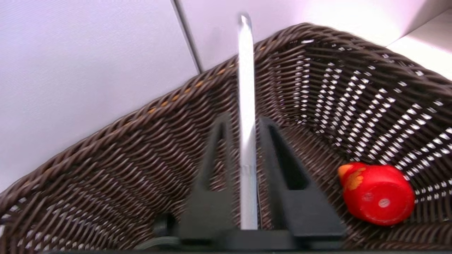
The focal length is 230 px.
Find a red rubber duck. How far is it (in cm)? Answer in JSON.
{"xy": [378, 193], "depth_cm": 16.8}
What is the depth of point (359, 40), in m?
0.173
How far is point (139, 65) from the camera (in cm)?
16.0
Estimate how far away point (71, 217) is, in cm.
17.5
